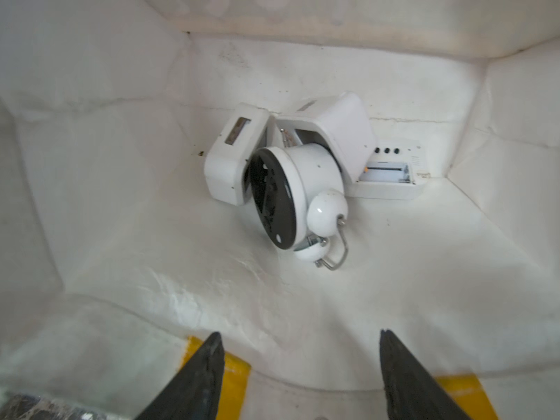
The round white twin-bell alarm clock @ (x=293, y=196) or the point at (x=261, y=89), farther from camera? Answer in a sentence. Looking at the round white twin-bell alarm clock @ (x=293, y=196) and the point at (x=261, y=89), the one further back is the point at (x=261, y=89).
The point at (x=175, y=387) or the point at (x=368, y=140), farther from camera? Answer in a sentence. Looking at the point at (x=175, y=387) and the point at (x=368, y=140), the one further back is the point at (x=368, y=140).
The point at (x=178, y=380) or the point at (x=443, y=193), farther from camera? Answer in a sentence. Looking at the point at (x=178, y=380) and the point at (x=443, y=193), the one further back is the point at (x=443, y=193).
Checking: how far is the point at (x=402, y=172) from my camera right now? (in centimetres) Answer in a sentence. The point at (x=402, y=172) lies at roughly 22 cm from the camera.
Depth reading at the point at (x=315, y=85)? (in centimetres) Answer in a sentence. The estimated depth of the point at (x=315, y=85) from the camera is 22 cm.
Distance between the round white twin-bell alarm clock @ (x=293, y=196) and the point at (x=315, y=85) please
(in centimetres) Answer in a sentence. As the crow flies, the round white twin-bell alarm clock @ (x=293, y=196) to the point at (x=315, y=85) is 13 cm.
